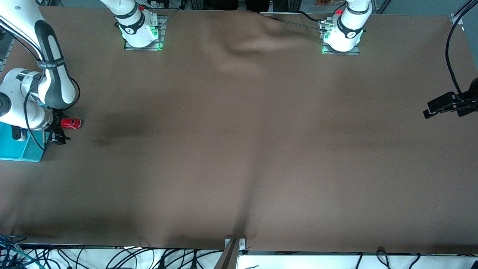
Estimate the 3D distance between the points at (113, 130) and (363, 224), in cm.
115.3
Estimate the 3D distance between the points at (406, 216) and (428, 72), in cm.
72.7
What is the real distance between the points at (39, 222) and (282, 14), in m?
1.485
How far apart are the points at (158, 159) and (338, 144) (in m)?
0.799
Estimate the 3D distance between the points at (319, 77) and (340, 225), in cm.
68.1
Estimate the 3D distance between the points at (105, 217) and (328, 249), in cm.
90.0
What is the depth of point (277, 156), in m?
1.074
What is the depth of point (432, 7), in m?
2.346
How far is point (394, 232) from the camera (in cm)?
97.6
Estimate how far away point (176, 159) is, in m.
1.071
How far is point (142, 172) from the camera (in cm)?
104.6
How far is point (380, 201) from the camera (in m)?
1.013
